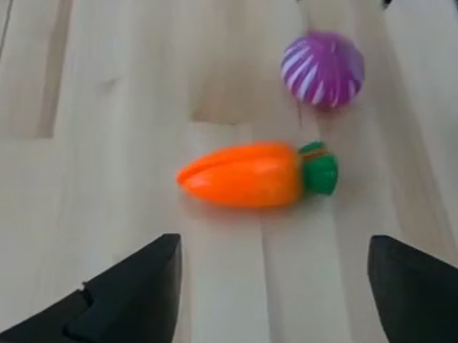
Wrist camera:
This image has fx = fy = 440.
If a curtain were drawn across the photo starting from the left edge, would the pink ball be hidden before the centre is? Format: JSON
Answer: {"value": "no"}
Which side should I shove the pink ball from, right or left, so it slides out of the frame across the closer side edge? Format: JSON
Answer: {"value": "left"}
